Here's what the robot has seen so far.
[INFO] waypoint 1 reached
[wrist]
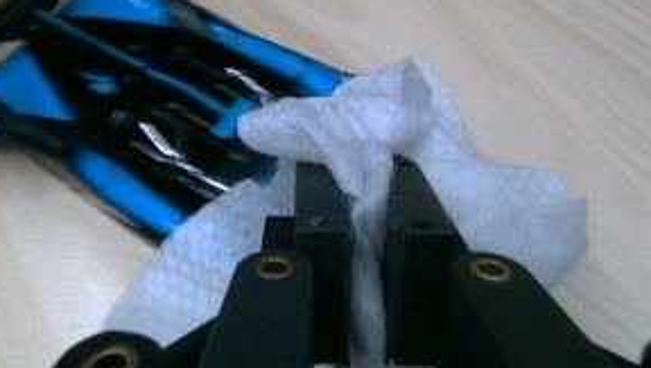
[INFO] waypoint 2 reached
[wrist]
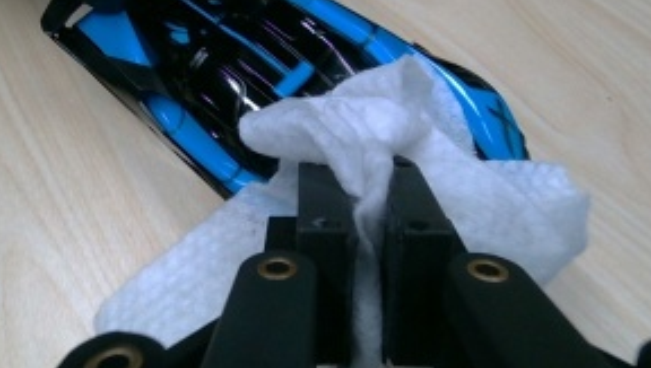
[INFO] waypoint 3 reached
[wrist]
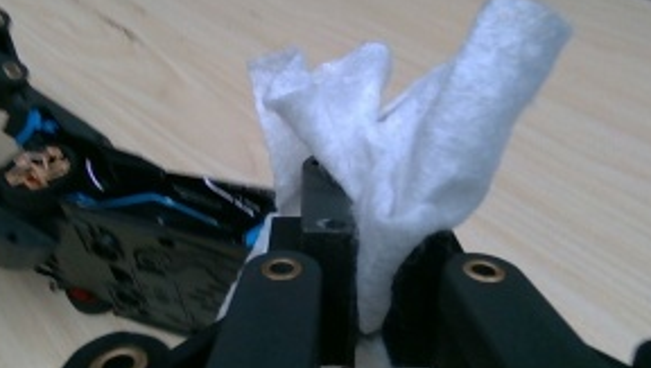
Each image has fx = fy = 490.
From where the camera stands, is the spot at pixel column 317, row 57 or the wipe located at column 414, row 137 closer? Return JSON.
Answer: {"result": "wipe located at column 414, row 137"}
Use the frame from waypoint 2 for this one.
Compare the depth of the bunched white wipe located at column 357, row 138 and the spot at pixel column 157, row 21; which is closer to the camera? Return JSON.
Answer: {"result": "bunched white wipe located at column 357, row 138"}
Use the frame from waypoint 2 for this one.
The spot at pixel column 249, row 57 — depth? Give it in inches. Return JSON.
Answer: {"result_in": 5.7}
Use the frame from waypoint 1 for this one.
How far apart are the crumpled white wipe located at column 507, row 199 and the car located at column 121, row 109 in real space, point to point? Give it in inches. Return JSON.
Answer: {"result_in": 3.8}
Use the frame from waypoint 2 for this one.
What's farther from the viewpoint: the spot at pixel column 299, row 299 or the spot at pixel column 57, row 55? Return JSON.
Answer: {"result": "spot at pixel column 57, row 55"}
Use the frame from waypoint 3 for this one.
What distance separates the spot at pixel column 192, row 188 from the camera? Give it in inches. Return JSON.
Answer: {"result_in": 5.0}
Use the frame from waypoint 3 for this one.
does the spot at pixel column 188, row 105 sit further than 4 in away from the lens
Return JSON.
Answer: {"result": true}
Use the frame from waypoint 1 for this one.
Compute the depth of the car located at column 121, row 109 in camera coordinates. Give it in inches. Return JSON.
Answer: {"result_in": 5.0}
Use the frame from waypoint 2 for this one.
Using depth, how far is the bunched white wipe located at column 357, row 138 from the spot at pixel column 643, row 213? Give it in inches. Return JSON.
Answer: {"result_in": 4.0}
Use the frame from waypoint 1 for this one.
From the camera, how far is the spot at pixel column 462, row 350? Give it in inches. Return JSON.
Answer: {"result_in": 2.6}
